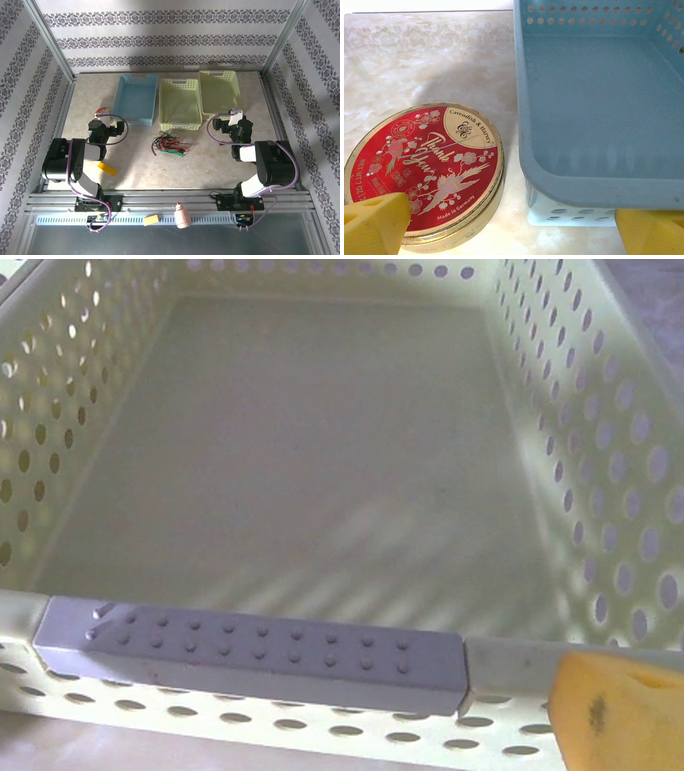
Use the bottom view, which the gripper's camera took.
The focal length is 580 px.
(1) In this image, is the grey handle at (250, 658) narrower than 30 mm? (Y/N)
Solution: Y
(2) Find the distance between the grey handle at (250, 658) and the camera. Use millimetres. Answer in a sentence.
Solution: The camera is separated from the grey handle at (250, 658) by 105 mm.
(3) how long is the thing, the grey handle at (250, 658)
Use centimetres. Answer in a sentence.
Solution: Based on the photo, the length of the grey handle at (250, 658) is estimated at 7.9 cm.
